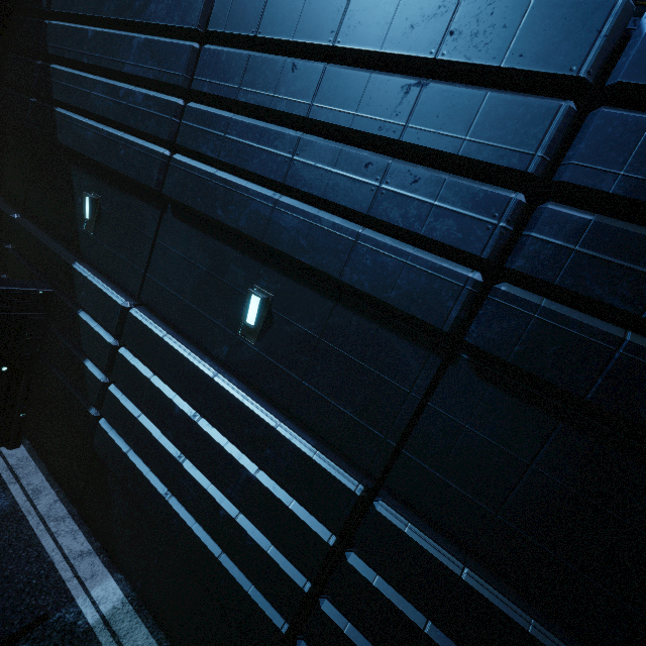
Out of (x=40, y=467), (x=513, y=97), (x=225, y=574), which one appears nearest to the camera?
(x=513, y=97)

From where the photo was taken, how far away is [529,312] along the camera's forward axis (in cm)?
342

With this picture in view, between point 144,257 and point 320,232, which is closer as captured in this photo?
point 320,232

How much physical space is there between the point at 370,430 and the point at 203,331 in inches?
139

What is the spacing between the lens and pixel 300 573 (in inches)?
196

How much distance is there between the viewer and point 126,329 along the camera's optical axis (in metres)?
6.79

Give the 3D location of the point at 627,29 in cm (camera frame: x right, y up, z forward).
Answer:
(313, 301, 332)

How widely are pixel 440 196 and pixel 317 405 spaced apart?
330 centimetres

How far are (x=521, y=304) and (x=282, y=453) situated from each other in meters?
3.84

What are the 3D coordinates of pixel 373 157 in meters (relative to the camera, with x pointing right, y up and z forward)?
(0.66, 2.13, 4.18)

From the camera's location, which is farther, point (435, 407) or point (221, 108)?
point (221, 108)

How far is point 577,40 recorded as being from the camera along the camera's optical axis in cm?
318

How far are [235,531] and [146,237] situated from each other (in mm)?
5887

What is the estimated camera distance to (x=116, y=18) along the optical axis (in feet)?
22.0

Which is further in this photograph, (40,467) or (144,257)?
(40,467)

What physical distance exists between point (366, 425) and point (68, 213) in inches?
355

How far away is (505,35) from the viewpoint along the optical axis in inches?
136

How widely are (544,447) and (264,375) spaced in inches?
153

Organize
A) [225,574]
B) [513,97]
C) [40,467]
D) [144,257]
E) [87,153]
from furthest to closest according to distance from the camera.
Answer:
1. [40,467]
2. [87,153]
3. [144,257]
4. [225,574]
5. [513,97]

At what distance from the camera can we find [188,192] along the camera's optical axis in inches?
229

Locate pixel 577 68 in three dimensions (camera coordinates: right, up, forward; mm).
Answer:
(2511, 2511, 3182)

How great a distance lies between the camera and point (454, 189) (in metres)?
3.73

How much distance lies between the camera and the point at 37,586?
6.72m
